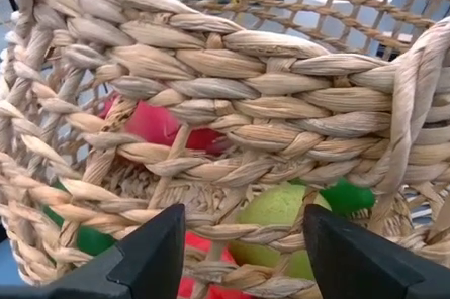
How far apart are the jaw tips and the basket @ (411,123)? approx 2.3 inches
